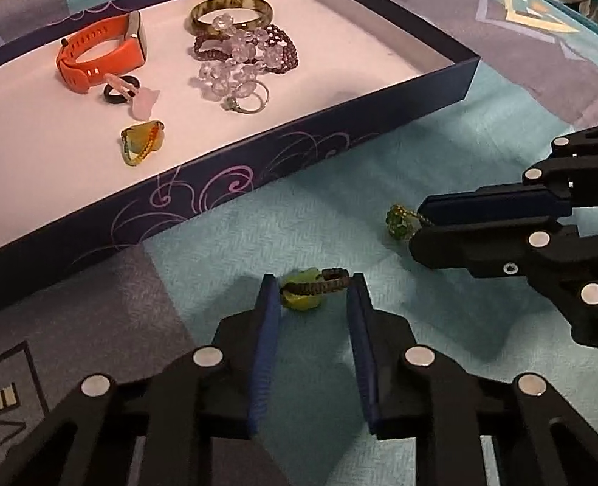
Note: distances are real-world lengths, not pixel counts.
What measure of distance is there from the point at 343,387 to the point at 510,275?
67 mm

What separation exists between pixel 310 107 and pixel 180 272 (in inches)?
4.23

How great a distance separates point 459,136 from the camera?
18.1 cm

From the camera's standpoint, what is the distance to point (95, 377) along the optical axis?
0.07 metres

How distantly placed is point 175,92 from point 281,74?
0.204ft

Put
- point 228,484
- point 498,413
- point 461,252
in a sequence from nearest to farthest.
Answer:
point 498,413
point 228,484
point 461,252

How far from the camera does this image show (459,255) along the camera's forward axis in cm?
12.6

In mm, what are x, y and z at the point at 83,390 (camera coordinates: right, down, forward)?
(-47, 34, 68)

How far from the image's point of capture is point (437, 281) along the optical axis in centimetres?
13.8

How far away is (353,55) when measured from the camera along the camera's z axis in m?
0.22

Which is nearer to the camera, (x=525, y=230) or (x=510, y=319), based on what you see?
(x=525, y=230)

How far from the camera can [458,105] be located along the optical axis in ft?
0.64

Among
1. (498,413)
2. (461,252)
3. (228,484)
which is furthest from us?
(461,252)

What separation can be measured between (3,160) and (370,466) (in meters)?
0.22

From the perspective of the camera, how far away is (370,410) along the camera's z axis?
0.07m

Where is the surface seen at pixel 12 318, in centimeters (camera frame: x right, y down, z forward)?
(-11.4, 3.5, 11.6)

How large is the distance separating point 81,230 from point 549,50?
384 mm

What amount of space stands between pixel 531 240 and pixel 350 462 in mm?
89

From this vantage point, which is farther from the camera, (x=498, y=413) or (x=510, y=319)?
(x=510, y=319)

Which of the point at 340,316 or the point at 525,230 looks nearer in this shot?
the point at 525,230

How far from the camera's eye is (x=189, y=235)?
143 millimetres

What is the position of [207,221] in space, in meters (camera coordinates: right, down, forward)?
(-0.037, -0.008, 0.147)

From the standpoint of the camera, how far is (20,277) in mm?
111
